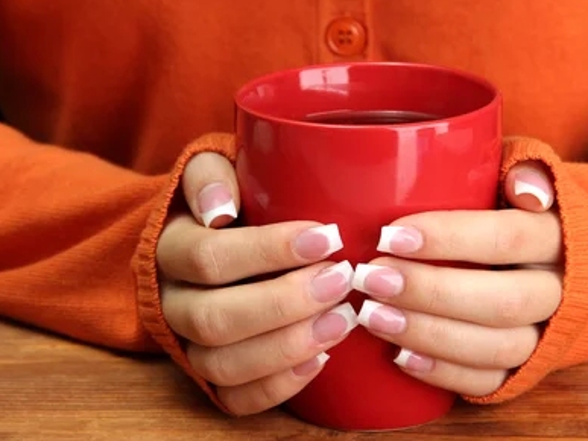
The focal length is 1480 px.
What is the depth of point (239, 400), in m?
0.51
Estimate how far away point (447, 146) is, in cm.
46.9
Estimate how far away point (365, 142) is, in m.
0.46
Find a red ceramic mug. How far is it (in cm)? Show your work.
Pixel: (363, 190)
Opposite edges: (363, 428), (369, 63)
Apparent size = √((369 − 363)² + (428 − 63)²) = 365 px
Physical size ≈ 11.9 cm
Distance from the camera = focal length × physical size / apparent size = 1480 × 11.9 / 365 = 48.3 cm
